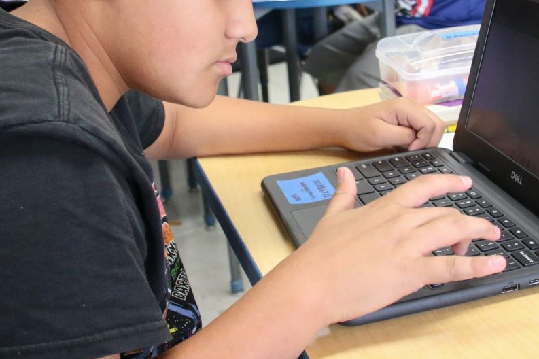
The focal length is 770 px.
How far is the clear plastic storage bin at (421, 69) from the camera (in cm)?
124.7
